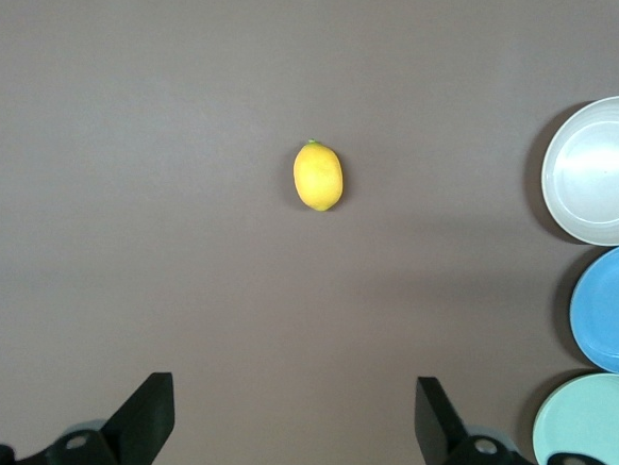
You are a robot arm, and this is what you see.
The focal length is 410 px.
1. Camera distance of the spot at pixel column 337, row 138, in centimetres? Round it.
The spot at pixel column 337, row 138 is at a depth of 57 centimetres.
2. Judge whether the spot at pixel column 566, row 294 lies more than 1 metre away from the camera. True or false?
False
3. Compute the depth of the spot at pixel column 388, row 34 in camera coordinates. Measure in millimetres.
The range from the camera to the spot at pixel column 388, row 34 is 546 millimetres.
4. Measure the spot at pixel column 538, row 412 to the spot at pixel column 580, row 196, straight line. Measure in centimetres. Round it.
Taking depth into account, the spot at pixel column 538, row 412 and the spot at pixel column 580, row 196 are 32 centimetres apart.
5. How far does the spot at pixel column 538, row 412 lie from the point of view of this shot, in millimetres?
From where the picture was taken, the spot at pixel column 538, row 412 is about 588 millimetres away.
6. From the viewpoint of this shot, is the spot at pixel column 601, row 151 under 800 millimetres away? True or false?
True
